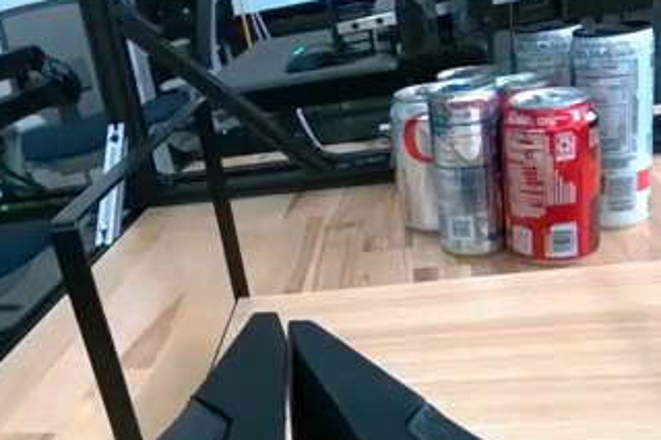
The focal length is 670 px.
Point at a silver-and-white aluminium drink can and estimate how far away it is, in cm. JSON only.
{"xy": [414, 147], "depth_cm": 56.8}
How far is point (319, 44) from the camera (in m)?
1.301
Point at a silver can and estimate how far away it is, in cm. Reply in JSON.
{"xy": [463, 102], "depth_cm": 49.8}
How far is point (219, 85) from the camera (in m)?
0.760
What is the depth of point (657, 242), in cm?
50.5
